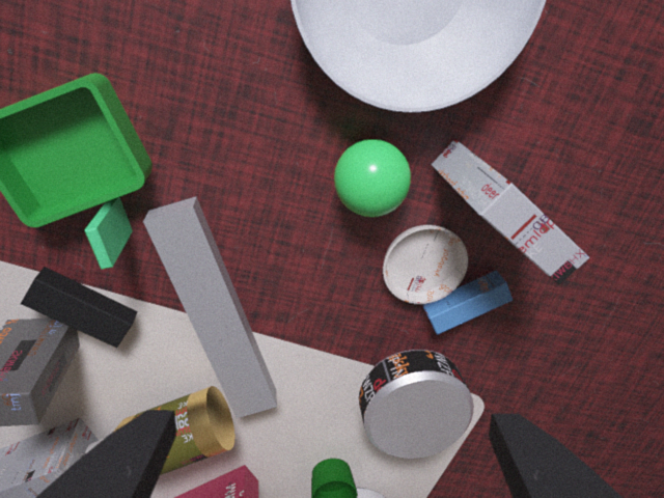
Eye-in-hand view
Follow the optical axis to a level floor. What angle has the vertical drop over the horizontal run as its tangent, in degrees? 64°
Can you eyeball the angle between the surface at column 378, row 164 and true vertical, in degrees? 51°
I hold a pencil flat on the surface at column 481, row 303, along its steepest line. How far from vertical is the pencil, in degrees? 90°
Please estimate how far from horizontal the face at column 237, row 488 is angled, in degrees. 90°
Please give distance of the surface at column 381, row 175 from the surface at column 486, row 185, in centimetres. 6 cm
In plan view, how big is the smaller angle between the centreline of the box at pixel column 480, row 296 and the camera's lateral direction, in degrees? 25°
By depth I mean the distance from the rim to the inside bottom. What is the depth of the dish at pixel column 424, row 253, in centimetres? 1 cm
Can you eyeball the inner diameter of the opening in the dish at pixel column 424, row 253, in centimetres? 6 cm
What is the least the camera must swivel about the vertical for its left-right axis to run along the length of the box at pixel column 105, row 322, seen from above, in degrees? 36°
